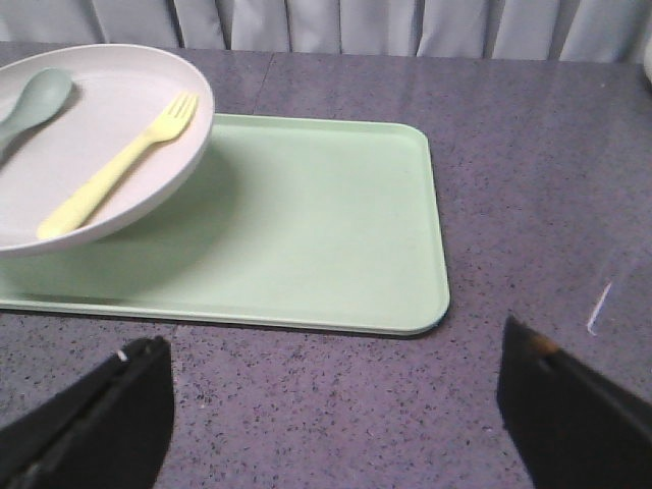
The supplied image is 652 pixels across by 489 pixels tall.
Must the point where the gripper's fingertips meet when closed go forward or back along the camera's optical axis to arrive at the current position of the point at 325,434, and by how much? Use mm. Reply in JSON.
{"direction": "forward", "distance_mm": 168}

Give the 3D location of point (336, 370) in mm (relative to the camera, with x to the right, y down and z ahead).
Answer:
(9, 86, 314)

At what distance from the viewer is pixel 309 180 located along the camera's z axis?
0.457m

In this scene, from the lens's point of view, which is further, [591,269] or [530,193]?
[530,193]

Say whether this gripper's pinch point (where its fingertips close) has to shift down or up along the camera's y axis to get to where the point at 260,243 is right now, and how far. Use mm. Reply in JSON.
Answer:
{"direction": "up", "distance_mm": 23}

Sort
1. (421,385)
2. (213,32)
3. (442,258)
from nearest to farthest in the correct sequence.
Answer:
(421,385) < (442,258) < (213,32)

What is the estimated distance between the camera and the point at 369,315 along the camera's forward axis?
34.3cm

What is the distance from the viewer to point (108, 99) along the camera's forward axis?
440 mm

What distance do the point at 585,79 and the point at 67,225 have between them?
592 millimetres

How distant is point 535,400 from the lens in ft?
0.320

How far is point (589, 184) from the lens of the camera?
0.459 meters

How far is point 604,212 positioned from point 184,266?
13.76 inches

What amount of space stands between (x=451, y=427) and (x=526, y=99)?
42.5cm

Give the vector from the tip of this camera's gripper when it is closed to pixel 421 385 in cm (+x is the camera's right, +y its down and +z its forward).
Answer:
(5.7, 6.1, 19.1)

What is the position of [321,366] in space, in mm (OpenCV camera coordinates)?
(-1, 84, 317)

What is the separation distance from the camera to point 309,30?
26.04 inches

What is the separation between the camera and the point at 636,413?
77 millimetres

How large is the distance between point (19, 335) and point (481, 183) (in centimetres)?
38.3

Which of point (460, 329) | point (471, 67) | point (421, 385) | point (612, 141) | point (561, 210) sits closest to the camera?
point (421, 385)

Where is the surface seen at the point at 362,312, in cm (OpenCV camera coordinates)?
(2.7, 5.5, 34.5)

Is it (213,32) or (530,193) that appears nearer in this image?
(530,193)

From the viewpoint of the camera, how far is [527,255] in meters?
0.391

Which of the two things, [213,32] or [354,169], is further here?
[213,32]

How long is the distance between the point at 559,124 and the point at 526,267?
23.2cm

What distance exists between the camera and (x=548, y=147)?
505mm

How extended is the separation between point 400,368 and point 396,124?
0.279 metres

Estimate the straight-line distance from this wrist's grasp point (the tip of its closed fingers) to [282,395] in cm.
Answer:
19.8
